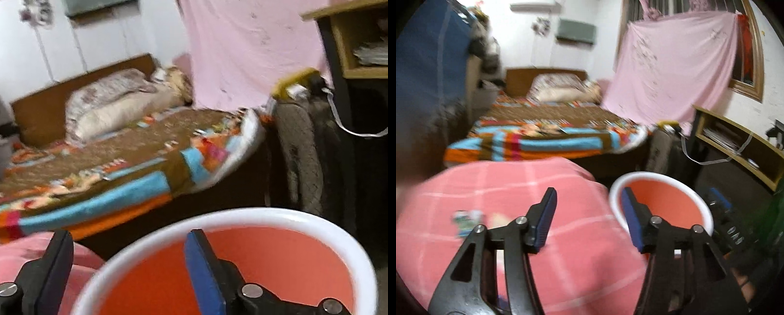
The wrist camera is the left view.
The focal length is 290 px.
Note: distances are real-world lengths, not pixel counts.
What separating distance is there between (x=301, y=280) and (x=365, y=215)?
473 millimetres

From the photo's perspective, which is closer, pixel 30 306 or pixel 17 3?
pixel 30 306

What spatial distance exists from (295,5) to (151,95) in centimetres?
132.7

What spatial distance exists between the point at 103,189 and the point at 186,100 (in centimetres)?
152.5

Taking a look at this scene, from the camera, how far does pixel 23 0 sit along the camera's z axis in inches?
78.65

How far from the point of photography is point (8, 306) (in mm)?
57

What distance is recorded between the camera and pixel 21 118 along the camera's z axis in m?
2.117

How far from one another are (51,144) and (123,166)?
4.953 feet

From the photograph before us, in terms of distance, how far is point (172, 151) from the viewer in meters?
0.988

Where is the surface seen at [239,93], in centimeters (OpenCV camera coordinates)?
(24.4, -33.0, 145.0)

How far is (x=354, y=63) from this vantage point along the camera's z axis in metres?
0.492

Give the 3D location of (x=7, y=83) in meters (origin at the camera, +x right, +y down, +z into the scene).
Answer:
(-1.631, -0.697, 2.091)

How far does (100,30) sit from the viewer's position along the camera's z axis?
2.343 meters

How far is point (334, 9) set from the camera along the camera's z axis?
42.9 centimetres

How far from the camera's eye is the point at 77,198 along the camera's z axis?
2.157 ft

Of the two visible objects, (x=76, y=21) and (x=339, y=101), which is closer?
(x=339, y=101)

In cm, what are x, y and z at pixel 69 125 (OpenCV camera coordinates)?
(-93.3, -25.0, 200.2)

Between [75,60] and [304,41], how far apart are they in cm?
204.7

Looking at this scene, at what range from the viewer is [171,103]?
2066 millimetres

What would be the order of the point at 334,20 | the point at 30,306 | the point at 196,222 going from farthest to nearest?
the point at 334,20, the point at 196,222, the point at 30,306

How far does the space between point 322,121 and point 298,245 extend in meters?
0.432

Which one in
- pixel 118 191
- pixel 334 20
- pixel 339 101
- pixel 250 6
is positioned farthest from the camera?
pixel 250 6

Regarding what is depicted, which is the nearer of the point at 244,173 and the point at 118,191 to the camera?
the point at 118,191
